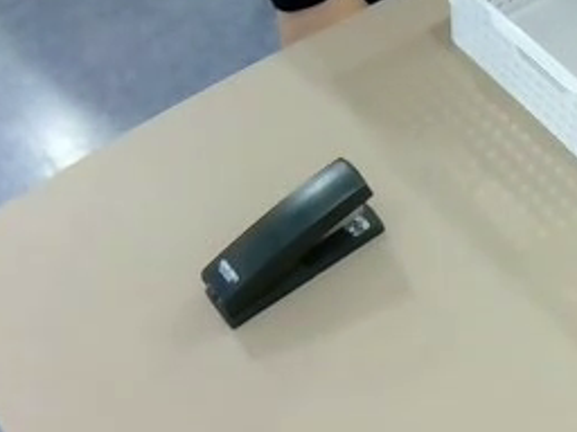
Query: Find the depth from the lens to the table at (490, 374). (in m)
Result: 0.470 m
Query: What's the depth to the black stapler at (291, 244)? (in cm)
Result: 48.1 cm
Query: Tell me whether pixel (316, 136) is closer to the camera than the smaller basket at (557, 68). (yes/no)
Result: no
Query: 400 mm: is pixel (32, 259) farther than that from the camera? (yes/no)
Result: yes
